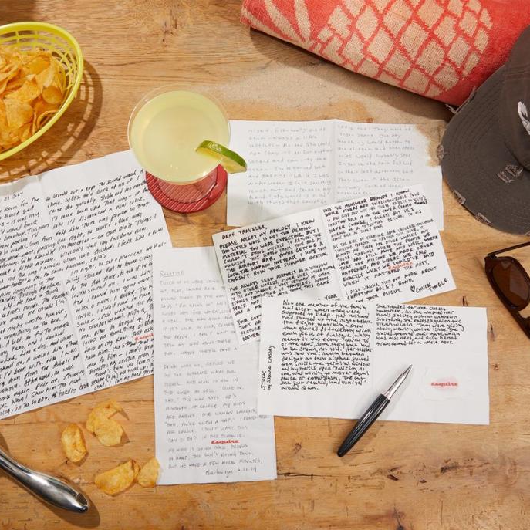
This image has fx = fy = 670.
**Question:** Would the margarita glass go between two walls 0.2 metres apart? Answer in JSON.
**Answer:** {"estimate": true}

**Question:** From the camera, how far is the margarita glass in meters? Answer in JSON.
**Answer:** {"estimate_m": 0.713}

